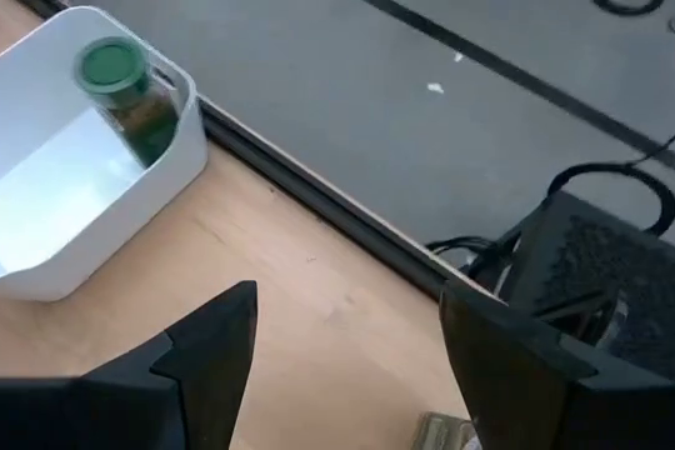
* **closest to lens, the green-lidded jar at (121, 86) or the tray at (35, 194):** green-lidded jar
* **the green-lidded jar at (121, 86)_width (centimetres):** 3.5
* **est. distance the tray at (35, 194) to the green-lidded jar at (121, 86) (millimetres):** 158
